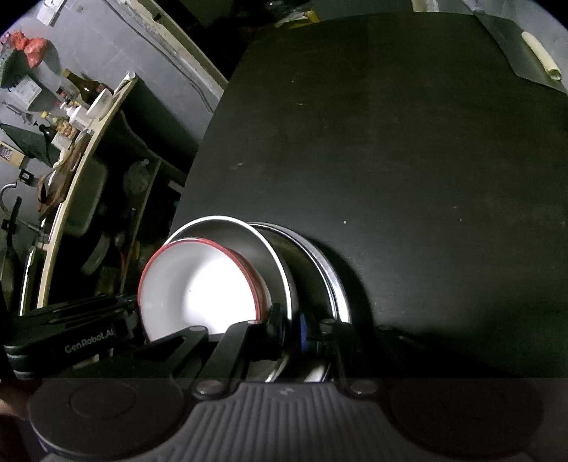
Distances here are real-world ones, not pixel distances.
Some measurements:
The estimated distance from point [352, 246] to point [133, 167] is 46.5 inches.
From the camera's viewpoint, the farther of point [359, 67] and point [352, 246] is point [359, 67].
The camera is separated from point [447, 296] by 6.3 inches.
When point [136, 49] and point [329, 89] are compared by distance to the camera, the closer is point [329, 89].
Point [133, 167] is at a depth of 40.6 inches.
The camera sees point [278, 165] at a depth of 10.3 inches.
